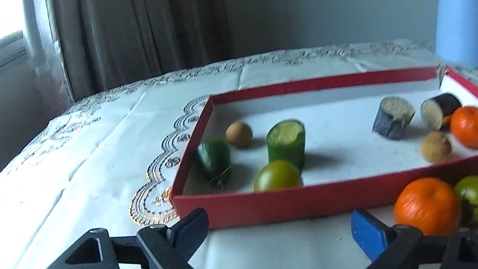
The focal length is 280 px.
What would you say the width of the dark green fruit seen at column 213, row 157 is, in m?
Around 0.026 metres
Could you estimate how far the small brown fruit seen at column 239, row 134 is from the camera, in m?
Around 0.266 metres
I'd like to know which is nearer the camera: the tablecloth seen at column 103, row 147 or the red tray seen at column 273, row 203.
The red tray
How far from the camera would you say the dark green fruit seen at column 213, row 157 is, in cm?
Around 22.2 centimetres
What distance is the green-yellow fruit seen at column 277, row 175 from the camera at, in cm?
Around 18.2 centimetres
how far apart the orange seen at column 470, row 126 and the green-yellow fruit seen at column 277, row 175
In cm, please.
Around 18.3 centimetres
